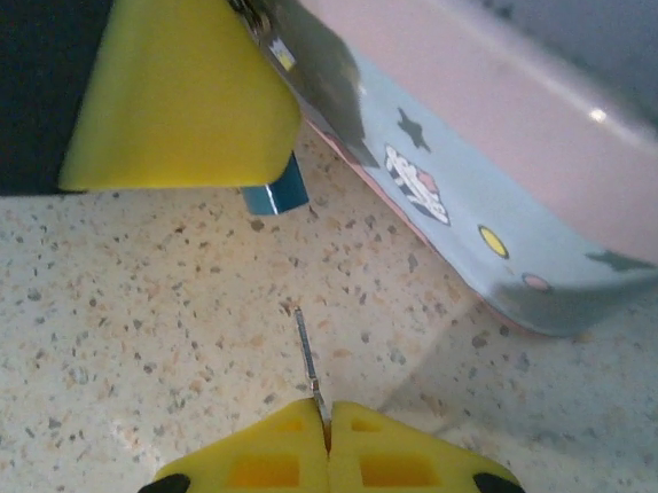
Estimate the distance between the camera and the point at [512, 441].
about 9.2 cm

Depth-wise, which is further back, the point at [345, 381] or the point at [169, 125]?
the point at [345, 381]

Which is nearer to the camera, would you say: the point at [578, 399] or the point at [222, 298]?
the point at [578, 399]

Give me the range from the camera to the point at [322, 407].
about 8.7 cm

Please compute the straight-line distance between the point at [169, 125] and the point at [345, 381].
about 6.8 cm

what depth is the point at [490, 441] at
about 9.3 cm

